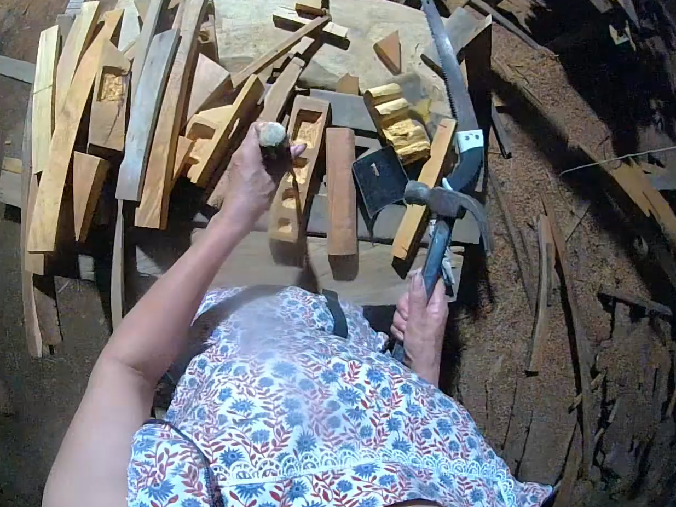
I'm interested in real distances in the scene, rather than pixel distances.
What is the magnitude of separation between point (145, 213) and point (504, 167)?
1.50 m

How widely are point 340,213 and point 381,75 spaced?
339mm

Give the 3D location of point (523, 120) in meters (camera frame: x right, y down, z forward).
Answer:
(0.977, -0.669, 1.455)

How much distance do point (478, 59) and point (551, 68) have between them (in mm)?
576

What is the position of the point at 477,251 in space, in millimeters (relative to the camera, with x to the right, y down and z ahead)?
(639, -5, 1456)

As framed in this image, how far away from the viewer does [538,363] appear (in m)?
1.41

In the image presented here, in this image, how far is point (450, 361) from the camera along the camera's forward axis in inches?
58.77

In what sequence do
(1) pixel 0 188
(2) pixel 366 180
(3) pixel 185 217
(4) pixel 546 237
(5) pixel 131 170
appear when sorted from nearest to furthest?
(5) pixel 131 170
(3) pixel 185 217
(2) pixel 366 180
(1) pixel 0 188
(4) pixel 546 237

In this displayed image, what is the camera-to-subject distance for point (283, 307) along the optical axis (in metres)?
0.40

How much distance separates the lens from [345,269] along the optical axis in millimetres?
612

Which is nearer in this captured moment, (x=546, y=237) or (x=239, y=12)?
(x=239, y=12)

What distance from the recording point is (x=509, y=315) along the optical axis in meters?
1.48

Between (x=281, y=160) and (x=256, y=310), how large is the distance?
17.6 cm

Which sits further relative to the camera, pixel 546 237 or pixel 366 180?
pixel 546 237

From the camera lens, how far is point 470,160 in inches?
24.89

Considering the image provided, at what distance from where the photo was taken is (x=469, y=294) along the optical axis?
143.8 centimetres

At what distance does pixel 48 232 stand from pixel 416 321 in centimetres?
51.8

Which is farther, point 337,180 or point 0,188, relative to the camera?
point 0,188

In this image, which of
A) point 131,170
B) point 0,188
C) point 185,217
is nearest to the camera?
point 131,170

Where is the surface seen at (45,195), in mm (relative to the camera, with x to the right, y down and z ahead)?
(-446, -88, 367)

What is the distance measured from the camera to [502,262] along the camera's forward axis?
147.7cm

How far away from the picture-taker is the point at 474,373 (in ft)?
4.72

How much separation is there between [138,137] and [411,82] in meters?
0.51
